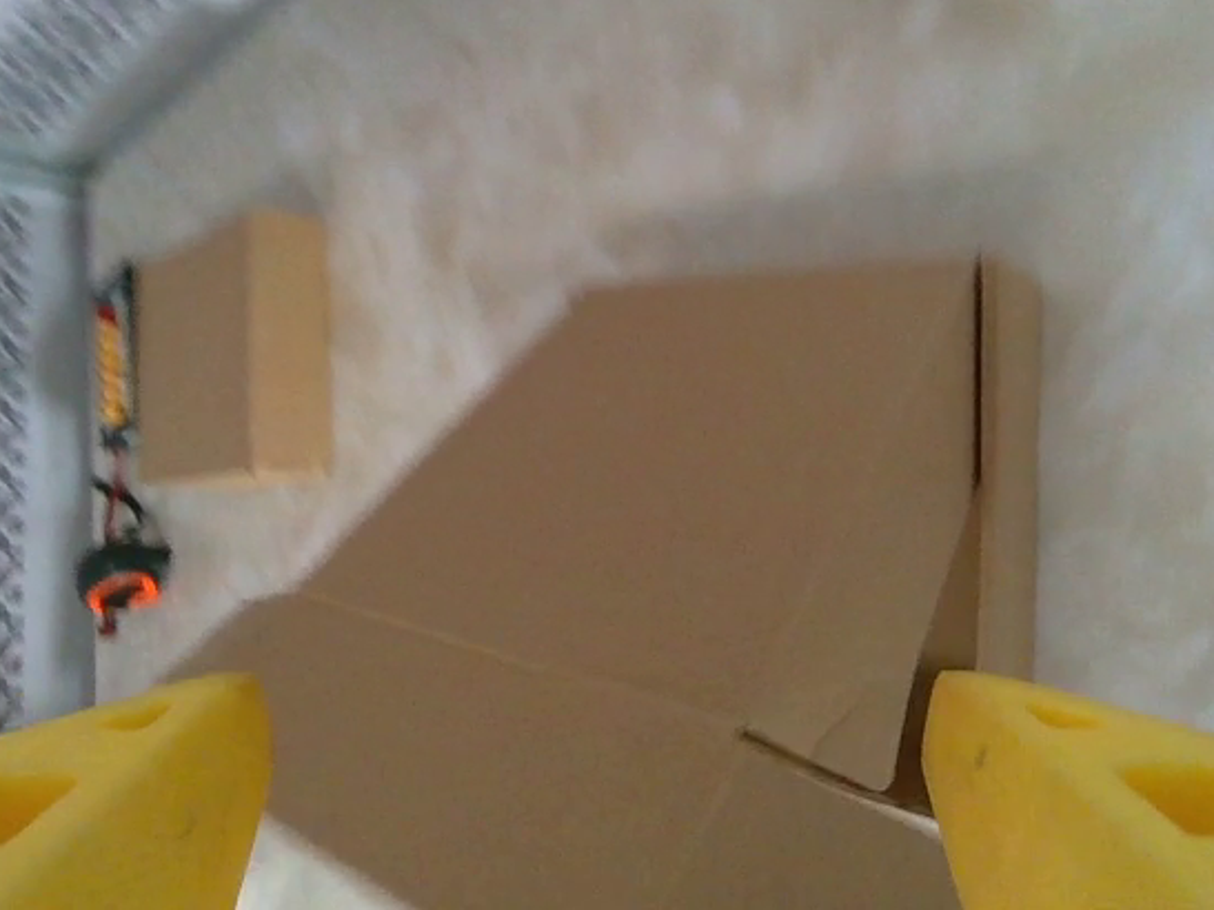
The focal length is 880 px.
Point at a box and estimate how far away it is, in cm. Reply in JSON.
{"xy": [620, 660], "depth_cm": 16.6}
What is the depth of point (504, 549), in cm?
21.2
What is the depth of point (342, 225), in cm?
52.7
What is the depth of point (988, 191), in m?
0.283
